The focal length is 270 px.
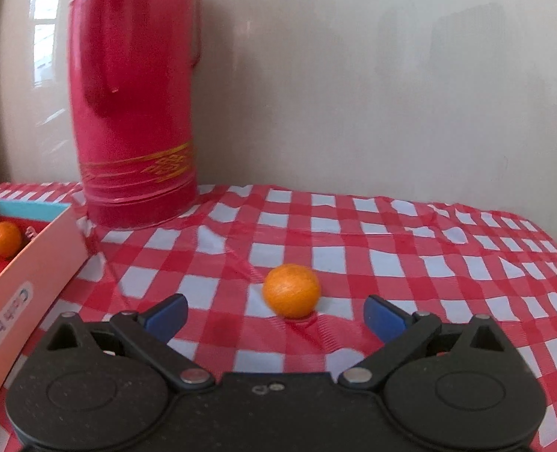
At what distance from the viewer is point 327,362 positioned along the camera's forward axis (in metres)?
0.151

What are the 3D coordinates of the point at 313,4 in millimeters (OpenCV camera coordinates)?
(44, -280, 264)

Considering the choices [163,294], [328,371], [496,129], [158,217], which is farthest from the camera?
[496,129]

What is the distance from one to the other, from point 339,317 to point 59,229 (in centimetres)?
23.1

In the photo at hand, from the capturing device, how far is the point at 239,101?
1.105 ft

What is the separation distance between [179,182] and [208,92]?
141 millimetres

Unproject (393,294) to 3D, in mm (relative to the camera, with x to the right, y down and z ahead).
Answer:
(94, 56, 207)

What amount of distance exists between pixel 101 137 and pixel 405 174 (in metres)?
0.381

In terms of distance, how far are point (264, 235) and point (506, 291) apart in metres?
0.259

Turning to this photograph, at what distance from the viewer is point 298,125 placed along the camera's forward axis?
0.347m

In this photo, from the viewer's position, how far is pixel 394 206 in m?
0.336

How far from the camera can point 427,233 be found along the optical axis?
11.10 inches

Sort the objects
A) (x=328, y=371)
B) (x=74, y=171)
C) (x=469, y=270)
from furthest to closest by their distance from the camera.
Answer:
1. (x=74, y=171)
2. (x=469, y=270)
3. (x=328, y=371)

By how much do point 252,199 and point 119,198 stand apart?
155mm

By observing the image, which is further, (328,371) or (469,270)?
(469,270)

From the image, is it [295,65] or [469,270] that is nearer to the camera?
[469,270]

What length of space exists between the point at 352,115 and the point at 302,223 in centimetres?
16.6

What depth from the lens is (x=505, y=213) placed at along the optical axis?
358 millimetres

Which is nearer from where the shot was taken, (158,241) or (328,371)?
(328,371)

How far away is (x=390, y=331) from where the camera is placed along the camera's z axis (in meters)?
0.101

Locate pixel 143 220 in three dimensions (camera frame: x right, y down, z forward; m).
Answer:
(-0.143, -0.006, 0.268)

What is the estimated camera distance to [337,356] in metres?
0.150

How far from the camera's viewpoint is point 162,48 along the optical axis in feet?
0.665
